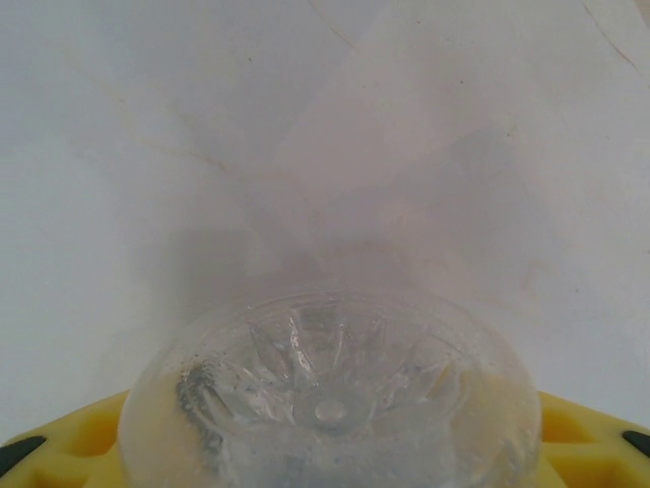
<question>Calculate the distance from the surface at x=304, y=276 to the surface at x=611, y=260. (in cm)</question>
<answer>13.1</answer>
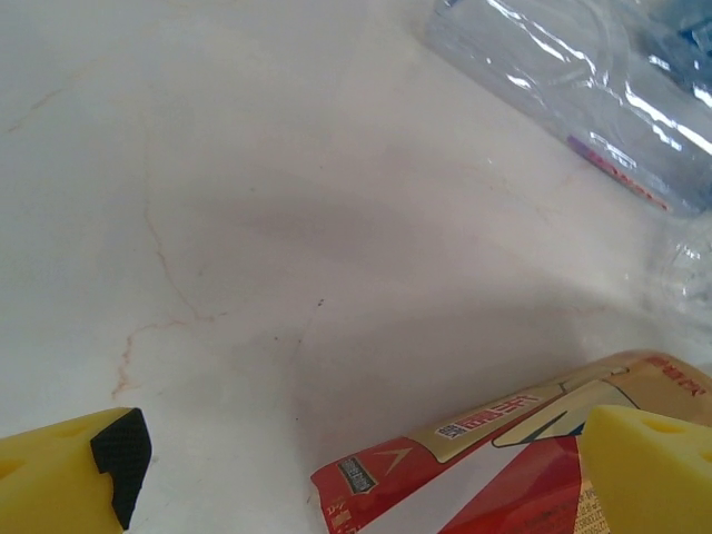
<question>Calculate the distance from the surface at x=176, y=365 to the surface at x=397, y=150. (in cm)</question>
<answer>13.0</answer>
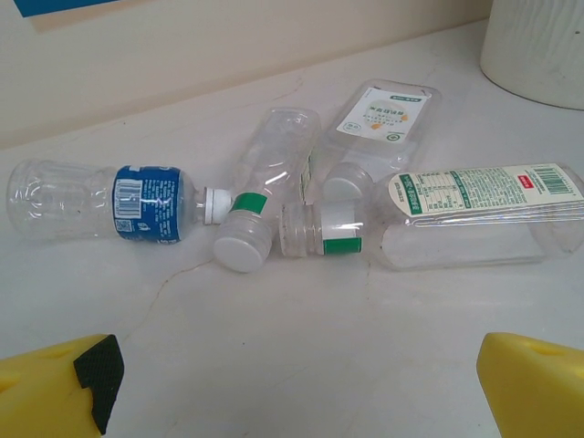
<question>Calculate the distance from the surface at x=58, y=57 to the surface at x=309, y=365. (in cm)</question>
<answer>43.4</answer>
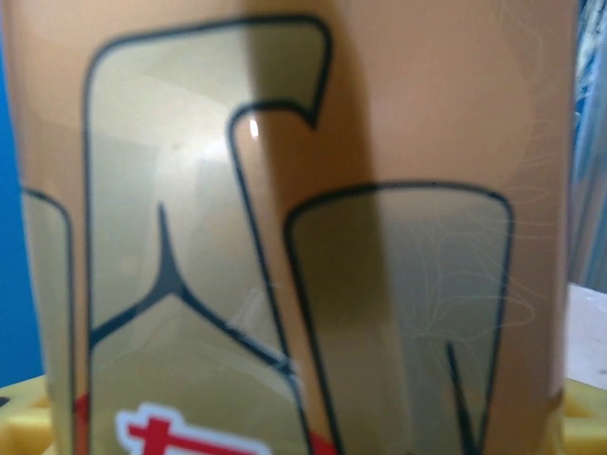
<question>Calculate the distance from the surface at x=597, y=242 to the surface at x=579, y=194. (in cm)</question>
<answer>4.6</answer>
